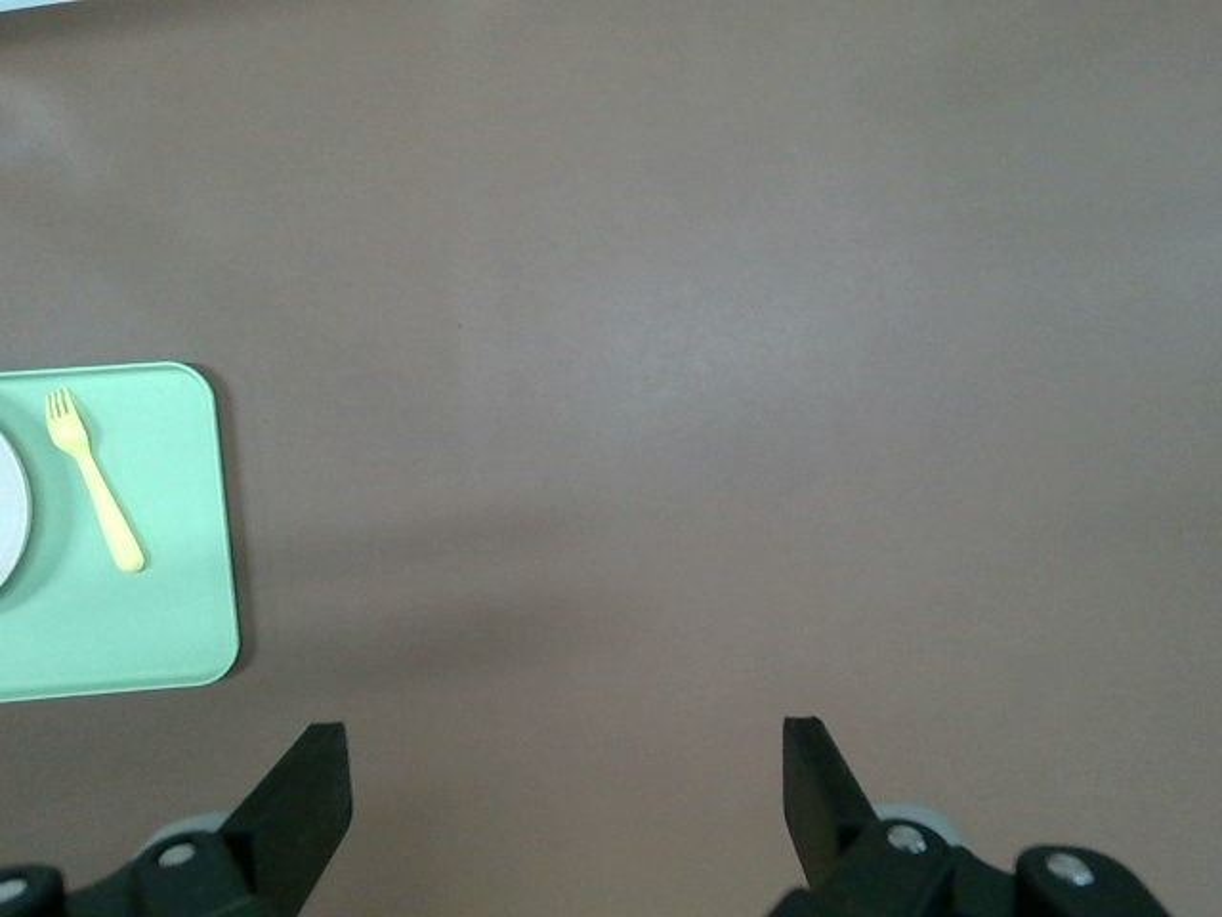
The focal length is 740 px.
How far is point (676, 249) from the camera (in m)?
0.609
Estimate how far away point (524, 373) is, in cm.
61.0
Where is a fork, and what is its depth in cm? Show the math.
Pixel: (96, 480)
Opposite edges: (51, 393), (132, 572)
Size in the image = sqrt((132 - 51)^2 + (572 - 393)^2) = 196 px
True size: about 15.8 cm
Depth = focal length * true size / size in the image = 740 * 15.8 / 196 = 59.7 cm
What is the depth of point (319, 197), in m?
0.594
